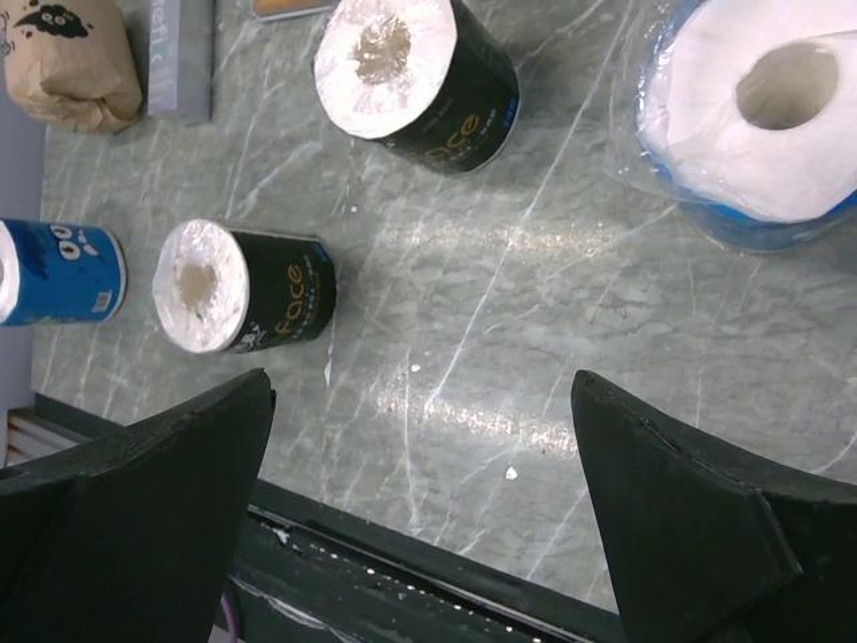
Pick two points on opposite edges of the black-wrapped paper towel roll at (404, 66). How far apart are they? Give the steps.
Real span ≈ 13.3 cm
Edges: (326, 33), (515, 114)
Span in the image = √((515 - 326)² + (114 - 33)²) = 206 px
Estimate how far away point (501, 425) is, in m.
0.378
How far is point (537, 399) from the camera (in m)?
0.365
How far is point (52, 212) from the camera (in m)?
0.666
